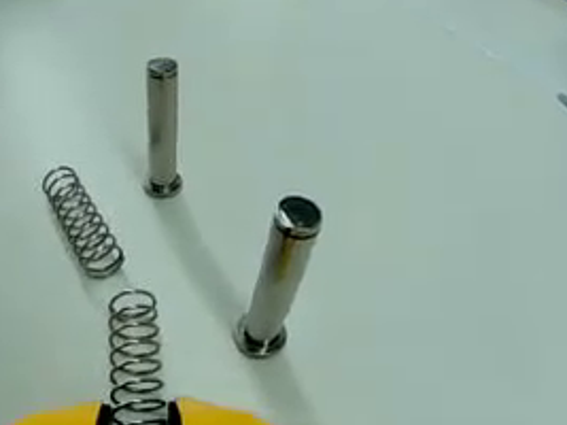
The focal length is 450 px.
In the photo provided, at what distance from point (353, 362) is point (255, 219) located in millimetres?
71

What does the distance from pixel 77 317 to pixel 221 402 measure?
0.184 ft

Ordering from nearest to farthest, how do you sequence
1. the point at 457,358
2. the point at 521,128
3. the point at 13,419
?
the point at 13,419
the point at 457,358
the point at 521,128

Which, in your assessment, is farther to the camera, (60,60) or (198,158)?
(60,60)

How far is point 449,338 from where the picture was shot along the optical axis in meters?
0.160

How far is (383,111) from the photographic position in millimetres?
270

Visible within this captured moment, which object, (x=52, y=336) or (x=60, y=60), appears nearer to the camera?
(x=52, y=336)

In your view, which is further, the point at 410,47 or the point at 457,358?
the point at 410,47

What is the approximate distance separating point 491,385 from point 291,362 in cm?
7.9

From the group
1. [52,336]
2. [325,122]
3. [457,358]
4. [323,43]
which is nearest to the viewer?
[52,336]

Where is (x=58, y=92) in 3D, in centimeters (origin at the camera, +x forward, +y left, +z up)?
(23.2, 12.9, 7.1)

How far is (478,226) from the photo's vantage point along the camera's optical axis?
8.22 inches

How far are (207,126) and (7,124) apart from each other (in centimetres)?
10.9

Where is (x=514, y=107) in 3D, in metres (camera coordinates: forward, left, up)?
(0.324, -0.194, 0.078)

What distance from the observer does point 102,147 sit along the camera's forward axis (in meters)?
0.201

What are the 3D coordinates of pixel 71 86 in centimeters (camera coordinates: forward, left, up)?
(23.9, 12.4, 7.7)

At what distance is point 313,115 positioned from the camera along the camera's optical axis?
0.826 feet

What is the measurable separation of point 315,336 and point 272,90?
16.5 cm

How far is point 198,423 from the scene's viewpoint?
98mm

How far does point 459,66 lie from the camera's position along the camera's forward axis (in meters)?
0.358

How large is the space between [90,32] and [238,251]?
23.6 centimetres

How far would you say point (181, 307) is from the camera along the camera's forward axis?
0.148 meters

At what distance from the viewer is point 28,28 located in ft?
0.985
